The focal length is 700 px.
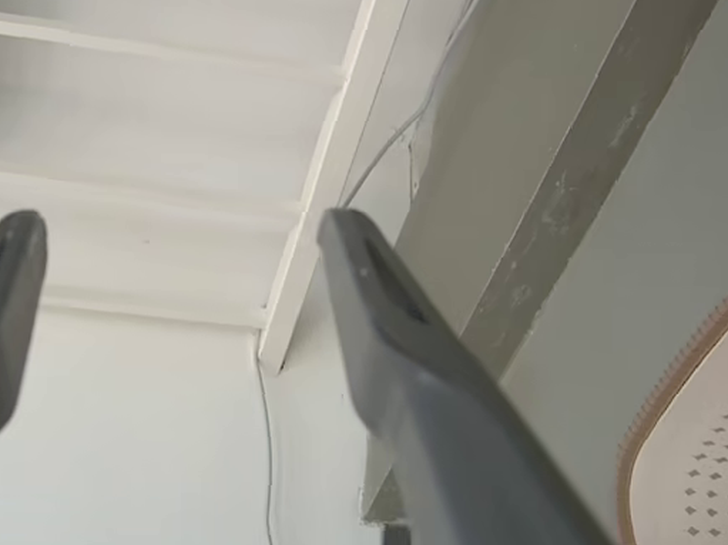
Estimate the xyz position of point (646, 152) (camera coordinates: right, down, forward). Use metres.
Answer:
(0.257, -0.116, 0.743)

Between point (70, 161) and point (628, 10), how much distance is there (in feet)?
2.369

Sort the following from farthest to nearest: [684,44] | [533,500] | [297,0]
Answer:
[297,0] > [684,44] > [533,500]

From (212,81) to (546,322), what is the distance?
0.537 m

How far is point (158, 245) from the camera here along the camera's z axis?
3.312 ft

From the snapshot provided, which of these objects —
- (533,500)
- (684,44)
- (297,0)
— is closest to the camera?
(533,500)

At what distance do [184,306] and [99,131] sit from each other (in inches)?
11.78

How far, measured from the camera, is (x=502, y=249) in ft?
2.703

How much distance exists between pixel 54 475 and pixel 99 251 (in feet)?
1.045

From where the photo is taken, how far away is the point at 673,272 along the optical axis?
2.336 ft

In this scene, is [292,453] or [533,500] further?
[292,453]

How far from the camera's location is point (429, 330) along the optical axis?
0.301 feet

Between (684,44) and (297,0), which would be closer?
(684,44)

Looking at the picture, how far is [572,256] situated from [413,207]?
270 millimetres

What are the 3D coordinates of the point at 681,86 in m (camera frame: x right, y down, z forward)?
(0.277, -0.170, 0.705)

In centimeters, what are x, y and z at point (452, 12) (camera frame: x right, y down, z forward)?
(11.9, -35.0, 97.1)

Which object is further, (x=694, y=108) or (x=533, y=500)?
(x=694, y=108)

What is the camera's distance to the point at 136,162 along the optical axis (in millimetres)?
1006

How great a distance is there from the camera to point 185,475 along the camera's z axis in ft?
3.297

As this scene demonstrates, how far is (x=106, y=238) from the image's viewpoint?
3.216ft

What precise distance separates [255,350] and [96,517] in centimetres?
32.1

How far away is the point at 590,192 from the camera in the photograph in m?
0.781

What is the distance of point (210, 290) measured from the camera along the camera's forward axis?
3.371 feet
